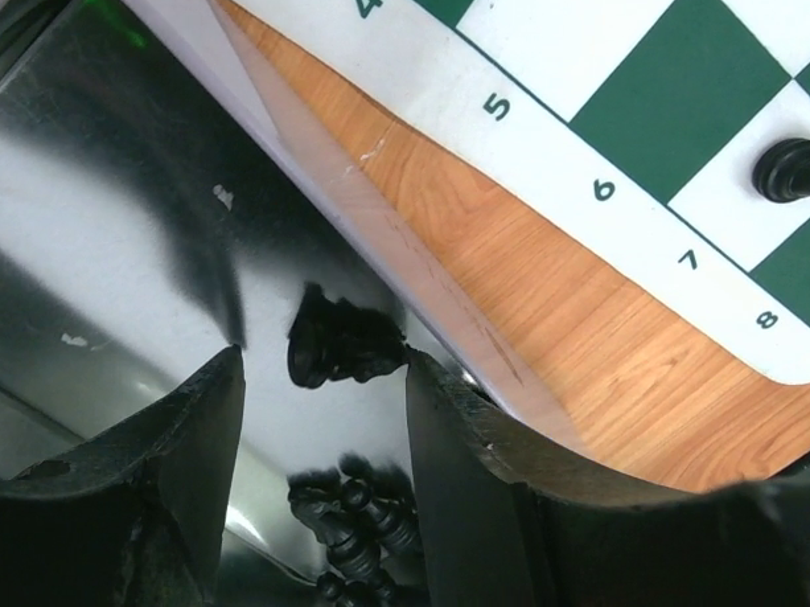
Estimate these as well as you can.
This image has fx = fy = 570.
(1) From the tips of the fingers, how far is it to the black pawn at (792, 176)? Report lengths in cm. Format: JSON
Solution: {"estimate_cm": 12.1}
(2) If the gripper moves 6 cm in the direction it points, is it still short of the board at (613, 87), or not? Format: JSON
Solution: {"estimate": false}
